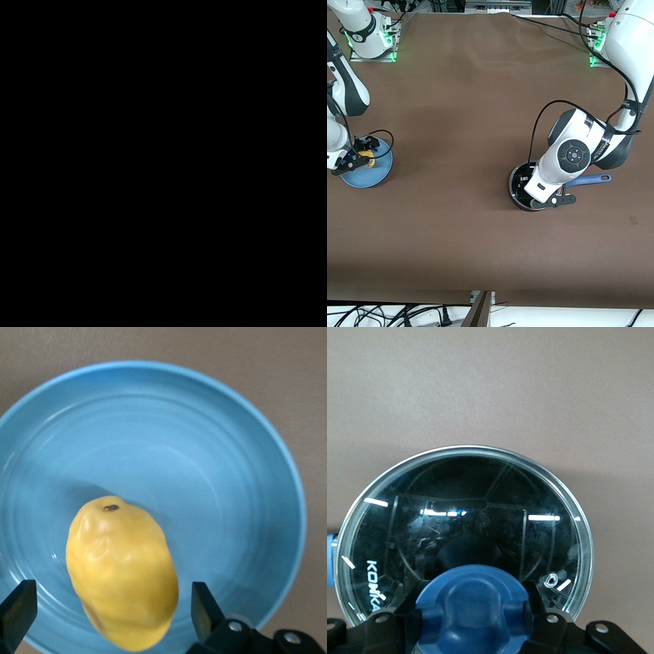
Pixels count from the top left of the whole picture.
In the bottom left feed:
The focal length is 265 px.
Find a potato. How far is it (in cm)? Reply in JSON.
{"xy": [121, 572], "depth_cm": 12.3}
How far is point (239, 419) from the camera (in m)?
0.142
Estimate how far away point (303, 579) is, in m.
0.181
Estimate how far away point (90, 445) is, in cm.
15.7
